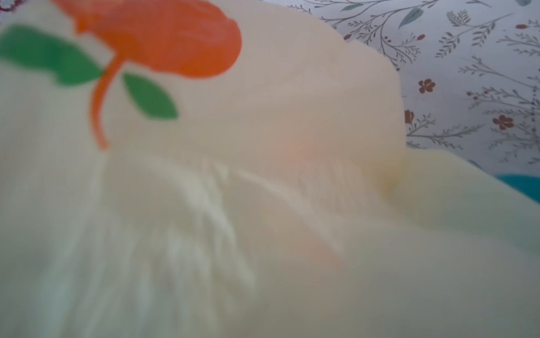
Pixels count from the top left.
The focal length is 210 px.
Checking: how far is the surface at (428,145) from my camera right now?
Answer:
21.4 cm.
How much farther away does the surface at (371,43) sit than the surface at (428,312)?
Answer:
12.4 cm.
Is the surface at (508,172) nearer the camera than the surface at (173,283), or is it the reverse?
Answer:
The surface at (173,283).
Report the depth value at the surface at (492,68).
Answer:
20.6 cm.
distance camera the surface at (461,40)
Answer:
22.3 cm.
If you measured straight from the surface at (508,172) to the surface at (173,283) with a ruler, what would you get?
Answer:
27.5 cm.
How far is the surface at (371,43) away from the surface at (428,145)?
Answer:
14.4 cm.
